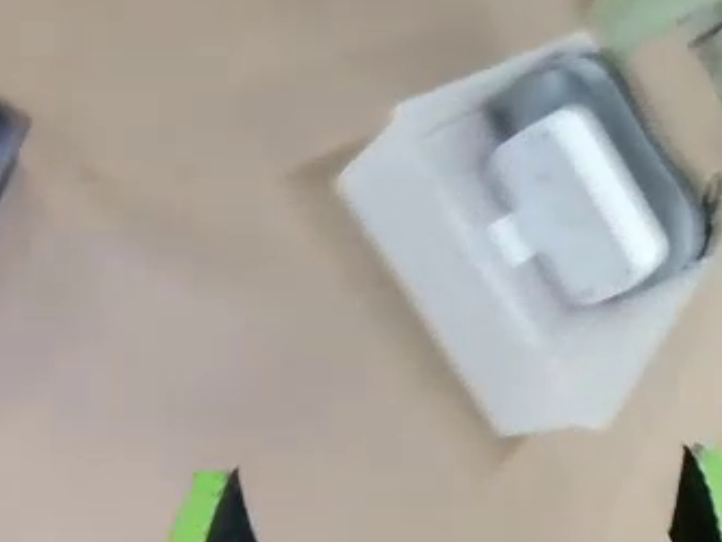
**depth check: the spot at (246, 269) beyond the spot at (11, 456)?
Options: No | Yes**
Yes

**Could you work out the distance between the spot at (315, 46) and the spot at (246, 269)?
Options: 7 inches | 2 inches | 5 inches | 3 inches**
7 inches

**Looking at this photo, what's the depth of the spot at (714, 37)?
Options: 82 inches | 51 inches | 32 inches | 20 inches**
82 inches

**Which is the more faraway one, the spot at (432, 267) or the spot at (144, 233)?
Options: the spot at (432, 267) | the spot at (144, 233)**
the spot at (432, 267)

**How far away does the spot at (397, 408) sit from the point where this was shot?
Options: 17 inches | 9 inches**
17 inches

